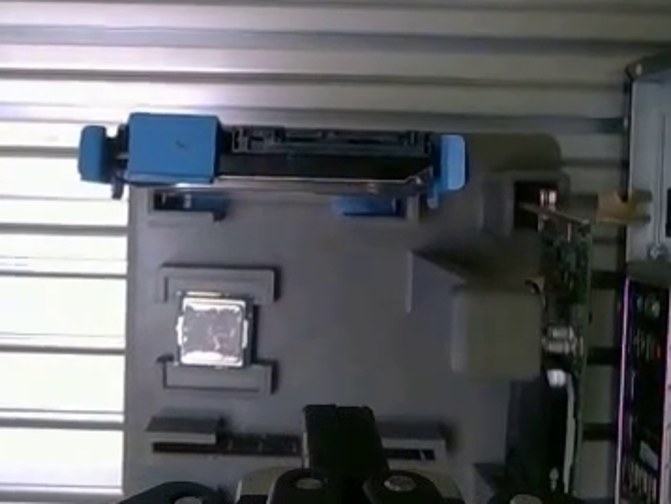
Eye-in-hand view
What width must the gripper clear to close on the small silver chip?
=> 35 millimeters.
what is distance of the small silver chip to the camera
=> 359 millimeters.
